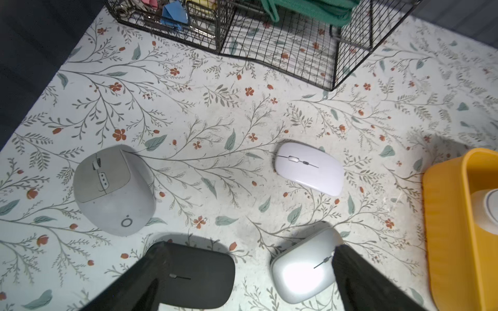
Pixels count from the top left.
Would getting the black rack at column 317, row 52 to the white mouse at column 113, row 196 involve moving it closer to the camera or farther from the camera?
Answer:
closer
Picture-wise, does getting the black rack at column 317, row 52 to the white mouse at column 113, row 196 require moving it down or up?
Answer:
down
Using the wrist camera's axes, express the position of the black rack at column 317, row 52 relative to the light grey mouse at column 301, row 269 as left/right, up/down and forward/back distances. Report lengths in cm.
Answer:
right by 7.0, up by 32.3 and forward by 12.9
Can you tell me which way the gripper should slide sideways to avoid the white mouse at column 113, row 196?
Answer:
right
